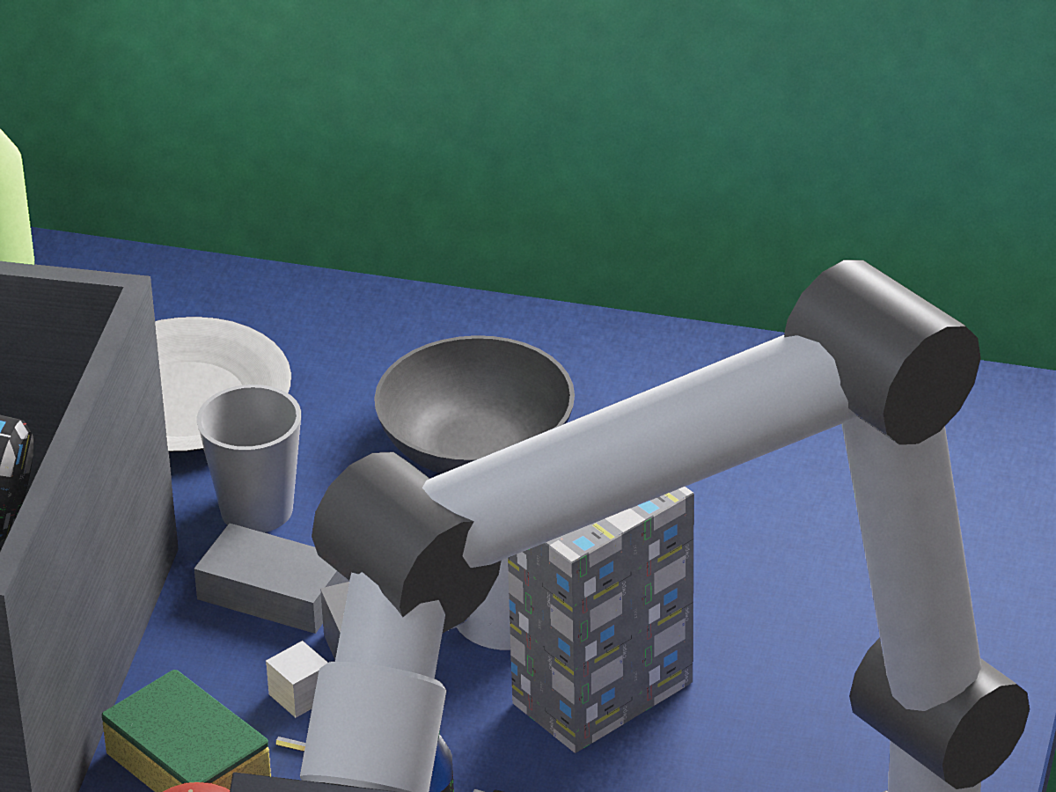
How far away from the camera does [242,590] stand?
2436 mm

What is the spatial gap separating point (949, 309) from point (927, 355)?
80.8cm

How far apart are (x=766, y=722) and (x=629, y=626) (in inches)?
4.49

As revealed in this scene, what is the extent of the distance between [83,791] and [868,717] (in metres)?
0.49

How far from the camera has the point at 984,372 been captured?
2625mm

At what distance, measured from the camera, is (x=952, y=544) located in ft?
6.73

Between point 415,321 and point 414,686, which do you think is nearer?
point 414,686

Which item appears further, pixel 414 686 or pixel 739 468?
pixel 739 468

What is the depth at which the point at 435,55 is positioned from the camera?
2.71 m

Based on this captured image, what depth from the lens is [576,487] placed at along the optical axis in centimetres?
197.1

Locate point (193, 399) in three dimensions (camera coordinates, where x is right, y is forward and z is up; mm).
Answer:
(-227, 2614, -2)

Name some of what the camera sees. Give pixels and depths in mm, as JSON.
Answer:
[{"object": "sponge", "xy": [181, 737], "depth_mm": 2310}, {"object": "box", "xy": [605, 619], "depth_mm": 2294}]

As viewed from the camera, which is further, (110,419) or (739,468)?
(739,468)

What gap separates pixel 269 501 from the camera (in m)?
2.49

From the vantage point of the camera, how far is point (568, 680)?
2.31 metres

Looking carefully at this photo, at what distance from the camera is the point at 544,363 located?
2.58m

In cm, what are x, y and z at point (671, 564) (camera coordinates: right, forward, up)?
(8.6, 231.2, -10.1)

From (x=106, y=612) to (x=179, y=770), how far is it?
0.385 ft
